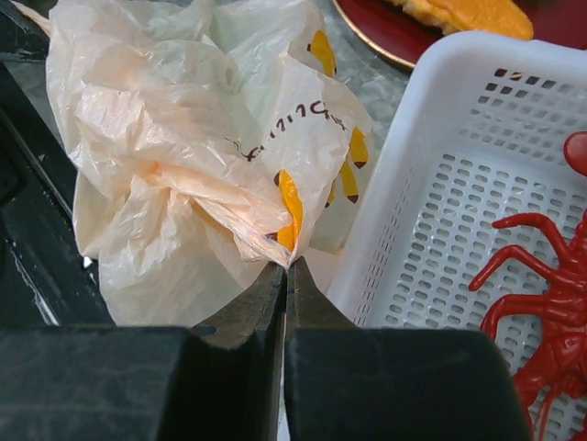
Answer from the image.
Prompt: right shift needed to reach the red lobster @ (557, 365)?
Response: Yep.

Prompt: Sideways adjustment for the white slotted basket @ (492, 105)?
Response: 148 millimetres right.

Prompt: In the direction the gripper is pointing, how far off is the bag @ (186, 183)?
Response: 28 millimetres.

Prompt: Estimate depth: the white slotted basket @ (492, 105).
Response: 269 millimetres.

Prompt: left shift needed to align gripper with the bag @ (186, 183)?
Response: Yep.

